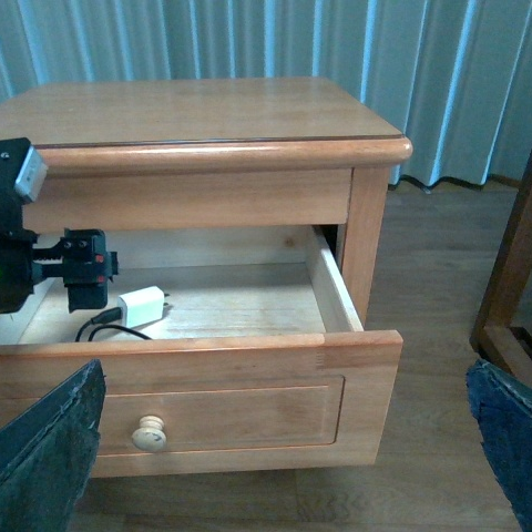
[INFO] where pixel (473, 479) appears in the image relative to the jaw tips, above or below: below
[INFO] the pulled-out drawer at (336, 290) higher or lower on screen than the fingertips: higher
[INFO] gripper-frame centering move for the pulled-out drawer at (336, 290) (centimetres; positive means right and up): 8.1, -15.8
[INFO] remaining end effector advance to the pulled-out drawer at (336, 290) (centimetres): 28.1
